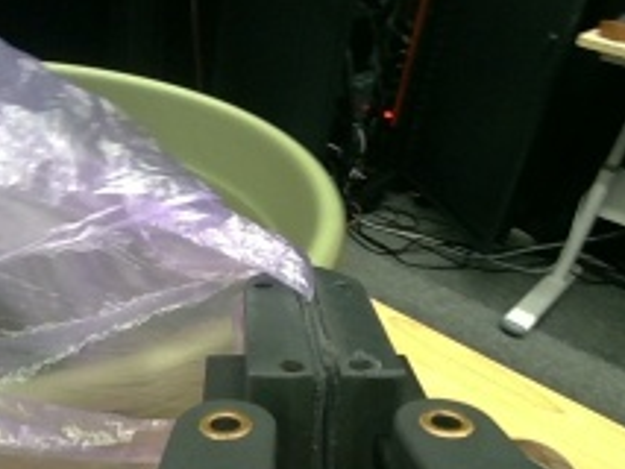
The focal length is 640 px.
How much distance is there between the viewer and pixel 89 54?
1497 millimetres

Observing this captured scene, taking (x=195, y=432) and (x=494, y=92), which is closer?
(x=195, y=432)

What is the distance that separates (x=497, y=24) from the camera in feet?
5.72

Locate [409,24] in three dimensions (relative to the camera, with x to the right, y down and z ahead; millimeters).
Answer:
(290, -642, 2043)

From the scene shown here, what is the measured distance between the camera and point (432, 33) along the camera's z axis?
1.98m

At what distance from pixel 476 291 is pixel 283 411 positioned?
1.87 metres

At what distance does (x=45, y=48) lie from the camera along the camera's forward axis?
1428 mm

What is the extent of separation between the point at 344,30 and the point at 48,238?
151.5cm

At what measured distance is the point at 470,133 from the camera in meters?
1.86

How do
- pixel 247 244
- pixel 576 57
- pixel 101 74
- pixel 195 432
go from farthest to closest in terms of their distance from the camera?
pixel 576 57
pixel 101 74
pixel 247 244
pixel 195 432

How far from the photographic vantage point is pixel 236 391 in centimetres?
8.2

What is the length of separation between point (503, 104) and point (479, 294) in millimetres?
524

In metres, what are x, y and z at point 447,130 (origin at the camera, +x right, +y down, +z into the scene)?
(0.389, -0.303, 1.951)

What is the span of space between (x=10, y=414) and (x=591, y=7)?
177.9 cm

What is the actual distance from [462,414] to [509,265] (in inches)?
81.38

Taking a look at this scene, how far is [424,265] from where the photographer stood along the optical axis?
1.96m

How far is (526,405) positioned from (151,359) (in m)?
0.38

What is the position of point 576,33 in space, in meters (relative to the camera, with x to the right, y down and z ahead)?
(0.598, -0.458, 1.561)

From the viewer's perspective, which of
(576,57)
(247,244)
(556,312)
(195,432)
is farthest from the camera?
(556,312)

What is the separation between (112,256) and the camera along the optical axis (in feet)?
0.42

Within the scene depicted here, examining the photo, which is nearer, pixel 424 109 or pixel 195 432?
pixel 195 432

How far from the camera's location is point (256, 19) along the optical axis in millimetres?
1602

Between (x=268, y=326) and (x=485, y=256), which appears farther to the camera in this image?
(x=485, y=256)
